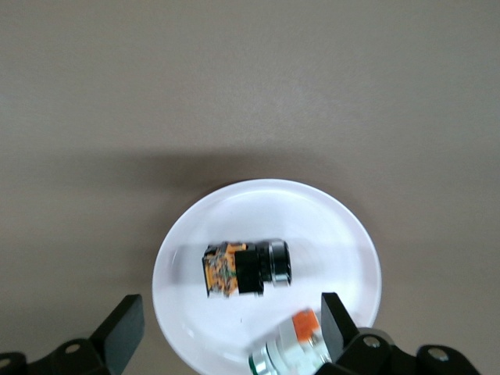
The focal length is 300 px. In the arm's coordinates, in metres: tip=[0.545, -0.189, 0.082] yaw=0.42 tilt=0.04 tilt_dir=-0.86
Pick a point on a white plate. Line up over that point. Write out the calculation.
White plate: at (212, 332)
Where the gripper would land: (236, 248)
Offset right in the picture: about -0.022 m
Offset up in the picture: about -0.083 m
Picture right, in the arm's axes = (cos(yaw), sin(yaw)) = (cos(0.42), sin(0.42)) = (0.913, 0.408)
Picture up, in the arm's axes = (-sin(yaw), cos(yaw)) = (-0.408, 0.913)
Move = offset right * picture right + offset up * picture up = -0.022 * (0.913, 0.408) + (-0.083) * (-0.408, 0.913) = (0.014, -0.085) m
Goal = tip + move = (0.545, -0.189) + (0.014, -0.085) = (0.559, -0.274) m
Distance to move = sqrt(0.014^2 + (-0.085)^2) = 0.086 m
Lined up before moving (within 0.02 m)? 0.086 >= 0.02, so no
